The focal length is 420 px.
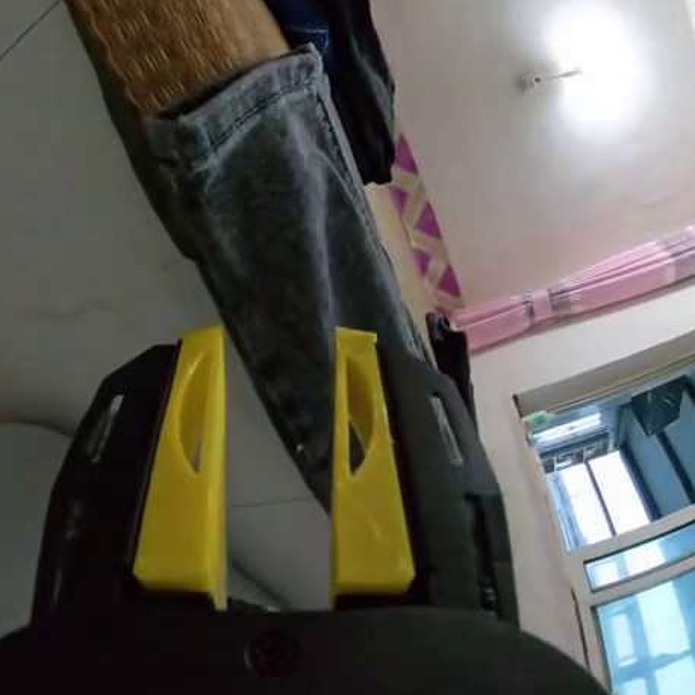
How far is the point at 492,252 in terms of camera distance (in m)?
2.50

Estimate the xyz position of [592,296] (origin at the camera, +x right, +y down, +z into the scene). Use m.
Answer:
(1.459, -0.284, 2.304)

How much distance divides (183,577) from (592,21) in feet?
8.41

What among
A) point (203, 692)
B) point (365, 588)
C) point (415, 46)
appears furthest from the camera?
point (415, 46)

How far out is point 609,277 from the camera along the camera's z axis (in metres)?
2.25

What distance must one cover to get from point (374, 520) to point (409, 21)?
7.582 feet

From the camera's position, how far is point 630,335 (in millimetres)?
2136

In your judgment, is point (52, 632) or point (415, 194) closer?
point (52, 632)

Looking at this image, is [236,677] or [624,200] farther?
[624,200]

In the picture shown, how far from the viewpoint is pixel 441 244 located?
2.52 metres

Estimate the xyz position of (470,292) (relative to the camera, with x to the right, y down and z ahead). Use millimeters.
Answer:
(796, -344, 2693)

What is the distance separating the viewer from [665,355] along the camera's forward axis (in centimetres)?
202.0

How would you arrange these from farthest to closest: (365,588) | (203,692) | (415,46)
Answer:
(415,46)
(365,588)
(203,692)

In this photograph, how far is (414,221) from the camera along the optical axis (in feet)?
7.91

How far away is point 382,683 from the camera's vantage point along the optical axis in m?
0.04

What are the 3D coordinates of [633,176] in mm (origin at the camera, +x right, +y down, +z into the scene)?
(1685, -944, 2051)

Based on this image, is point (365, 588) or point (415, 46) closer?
point (365, 588)

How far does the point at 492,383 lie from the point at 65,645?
7.952 ft

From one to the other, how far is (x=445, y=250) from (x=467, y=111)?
0.84 meters

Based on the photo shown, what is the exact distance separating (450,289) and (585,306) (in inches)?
33.49

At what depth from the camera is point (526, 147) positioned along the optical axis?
2062mm

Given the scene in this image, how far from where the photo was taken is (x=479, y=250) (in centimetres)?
250.4

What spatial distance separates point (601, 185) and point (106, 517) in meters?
2.72
